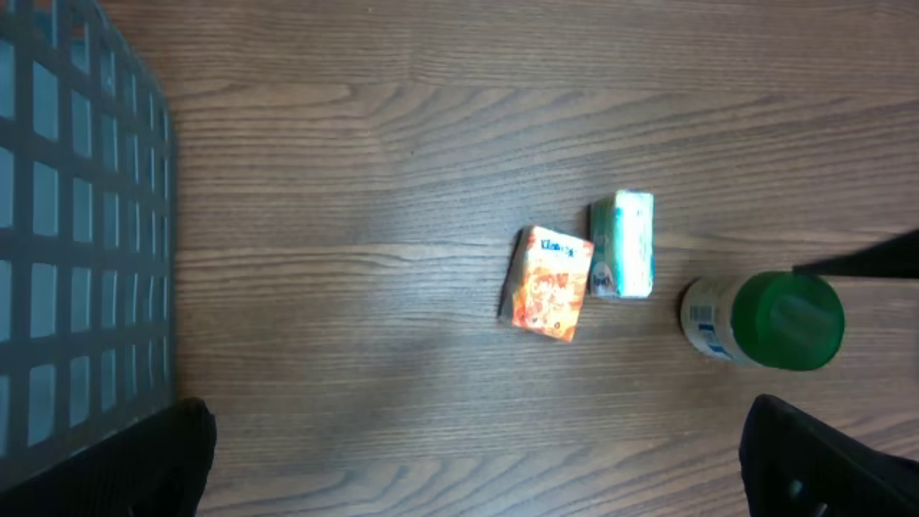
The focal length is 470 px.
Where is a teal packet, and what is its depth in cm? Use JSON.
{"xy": [623, 210], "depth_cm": 32.4}
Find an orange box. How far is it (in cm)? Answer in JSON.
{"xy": [550, 267], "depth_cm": 33.6}
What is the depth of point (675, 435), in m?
0.37
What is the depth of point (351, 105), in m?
0.35
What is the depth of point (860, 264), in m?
0.24
